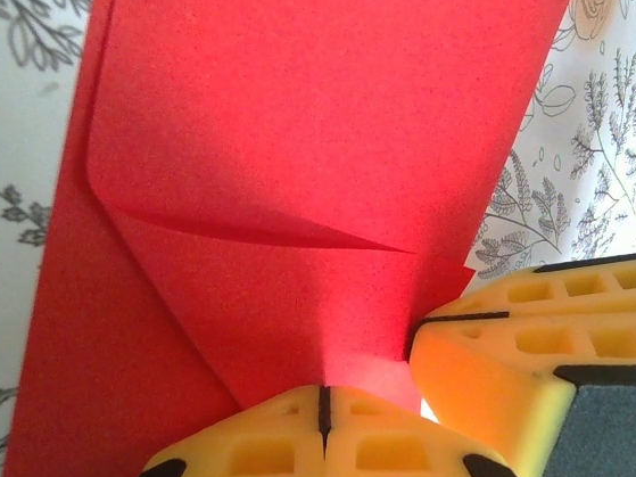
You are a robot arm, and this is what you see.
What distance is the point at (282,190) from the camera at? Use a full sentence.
The picture puts the point at (282,190) at a depth of 7.1 cm.
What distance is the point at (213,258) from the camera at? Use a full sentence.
The picture puts the point at (213,258) at a depth of 6.6 cm.
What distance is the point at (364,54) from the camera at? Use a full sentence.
The picture puts the point at (364,54) at a depth of 7.4 cm.
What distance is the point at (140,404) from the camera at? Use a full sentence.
The picture puts the point at (140,404) at a depth of 6.5 cm.
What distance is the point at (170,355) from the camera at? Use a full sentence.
The picture puts the point at (170,355) at a depth of 6.6 cm.
